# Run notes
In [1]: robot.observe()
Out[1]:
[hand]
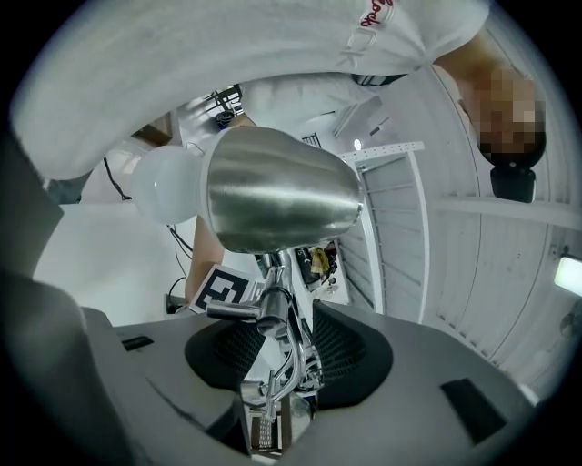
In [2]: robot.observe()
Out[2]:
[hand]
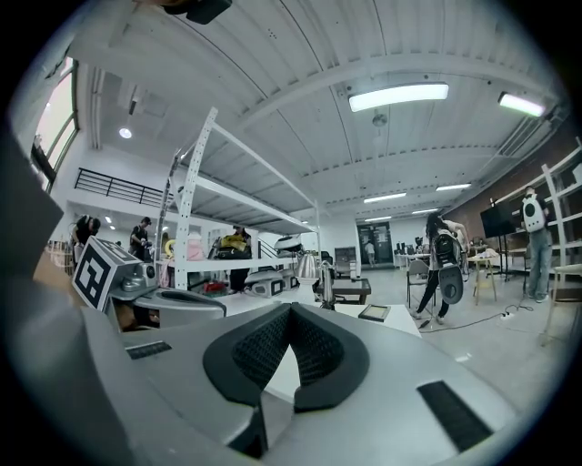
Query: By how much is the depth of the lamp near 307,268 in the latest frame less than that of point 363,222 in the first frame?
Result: 31.0 centimeters.
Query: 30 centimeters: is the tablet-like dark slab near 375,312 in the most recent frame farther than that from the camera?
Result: Yep.
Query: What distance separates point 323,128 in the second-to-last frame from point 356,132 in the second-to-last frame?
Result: 187.1 centimeters.
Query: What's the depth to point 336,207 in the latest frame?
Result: 470.2 centimeters.
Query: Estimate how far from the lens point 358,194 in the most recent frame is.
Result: 413.4 centimeters.
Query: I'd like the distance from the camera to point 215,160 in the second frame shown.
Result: 102.0 centimeters.
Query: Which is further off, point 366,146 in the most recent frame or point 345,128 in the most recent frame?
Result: Point 366,146 in the most recent frame.
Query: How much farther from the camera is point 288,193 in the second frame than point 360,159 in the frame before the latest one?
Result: 118.8 centimeters.
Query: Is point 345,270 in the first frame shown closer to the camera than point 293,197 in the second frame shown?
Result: Yep.
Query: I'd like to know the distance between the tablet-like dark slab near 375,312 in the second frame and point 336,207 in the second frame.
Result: 454.6 centimeters.
